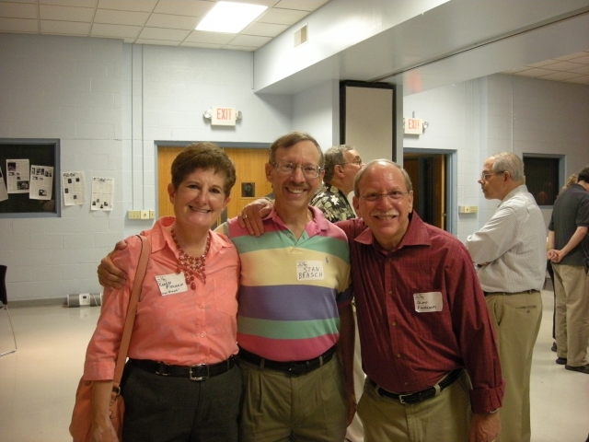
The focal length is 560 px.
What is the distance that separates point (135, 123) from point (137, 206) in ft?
3.75

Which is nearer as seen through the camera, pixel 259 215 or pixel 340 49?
pixel 259 215

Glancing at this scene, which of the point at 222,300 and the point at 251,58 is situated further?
the point at 251,58

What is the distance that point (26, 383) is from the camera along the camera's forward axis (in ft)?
14.9

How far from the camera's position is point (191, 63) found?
784 centimetres

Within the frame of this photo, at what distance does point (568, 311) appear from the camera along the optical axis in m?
4.90

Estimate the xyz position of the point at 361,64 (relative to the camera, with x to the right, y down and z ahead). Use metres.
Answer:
(0.74, -1.74, 6.22)

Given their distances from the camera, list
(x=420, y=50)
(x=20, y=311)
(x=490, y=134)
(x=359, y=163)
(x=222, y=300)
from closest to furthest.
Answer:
(x=222, y=300) < (x=359, y=163) < (x=420, y=50) < (x=20, y=311) < (x=490, y=134)

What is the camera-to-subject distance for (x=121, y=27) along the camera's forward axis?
6844 mm

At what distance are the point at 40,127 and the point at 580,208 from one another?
6367 millimetres

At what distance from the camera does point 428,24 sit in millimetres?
4727

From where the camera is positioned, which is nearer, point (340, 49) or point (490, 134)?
point (340, 49)

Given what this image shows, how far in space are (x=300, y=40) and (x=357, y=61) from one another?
88 centimetres

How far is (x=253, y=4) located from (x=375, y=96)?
197 cm

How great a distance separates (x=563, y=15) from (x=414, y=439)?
386cm

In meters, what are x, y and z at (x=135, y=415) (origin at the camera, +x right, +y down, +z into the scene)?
(-0.49, 0.60, 1.73)

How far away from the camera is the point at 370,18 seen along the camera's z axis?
5137 millimetres

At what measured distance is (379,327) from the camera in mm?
1941

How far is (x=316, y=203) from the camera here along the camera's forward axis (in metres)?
3.46

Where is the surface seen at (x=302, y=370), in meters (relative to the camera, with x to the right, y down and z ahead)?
(0.03, 0.52, 1.92)

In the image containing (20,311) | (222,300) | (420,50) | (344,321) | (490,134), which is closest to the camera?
(222,300)

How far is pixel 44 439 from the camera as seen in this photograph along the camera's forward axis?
354cm

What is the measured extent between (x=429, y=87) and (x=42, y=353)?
18.2ft
